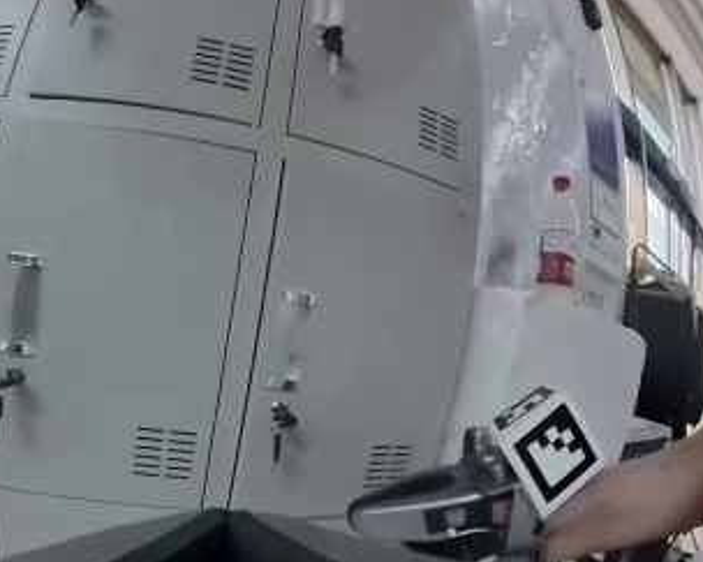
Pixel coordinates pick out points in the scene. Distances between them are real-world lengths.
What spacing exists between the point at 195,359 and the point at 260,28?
1.322ft

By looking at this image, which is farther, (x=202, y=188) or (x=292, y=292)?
(x=292, y=292)

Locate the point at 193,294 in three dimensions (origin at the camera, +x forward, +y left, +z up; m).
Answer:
(0.333, 0.160, -0.011)

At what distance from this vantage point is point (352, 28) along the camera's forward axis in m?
0.447

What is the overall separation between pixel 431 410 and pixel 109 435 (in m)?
0.413

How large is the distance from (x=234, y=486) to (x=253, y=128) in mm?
413

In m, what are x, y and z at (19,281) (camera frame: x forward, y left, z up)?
(0.245, 0.322, 0.014)

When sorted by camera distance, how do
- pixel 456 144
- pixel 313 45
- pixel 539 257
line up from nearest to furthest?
pixel 313 45, pixel 456 144, pixel 539 257

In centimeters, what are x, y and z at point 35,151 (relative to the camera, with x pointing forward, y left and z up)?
(25.9, 30.7, 15.4)

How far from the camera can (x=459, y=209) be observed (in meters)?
0.507

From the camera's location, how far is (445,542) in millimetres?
250

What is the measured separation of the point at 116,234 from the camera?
0.978 feet

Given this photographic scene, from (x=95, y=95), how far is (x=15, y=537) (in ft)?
1.763

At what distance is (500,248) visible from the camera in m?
0.722

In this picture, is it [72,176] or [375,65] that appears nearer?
[72,176]

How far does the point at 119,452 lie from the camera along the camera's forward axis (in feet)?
0.932

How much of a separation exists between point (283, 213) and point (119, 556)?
360 millimetres

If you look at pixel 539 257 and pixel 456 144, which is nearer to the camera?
pixel 456 144

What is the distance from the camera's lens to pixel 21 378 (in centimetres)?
23.6

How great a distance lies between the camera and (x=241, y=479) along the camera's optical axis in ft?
1.130

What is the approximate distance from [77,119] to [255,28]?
9.31 inches

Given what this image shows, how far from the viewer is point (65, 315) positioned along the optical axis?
268 millimetres

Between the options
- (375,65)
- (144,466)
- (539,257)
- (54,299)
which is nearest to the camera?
(54,299)
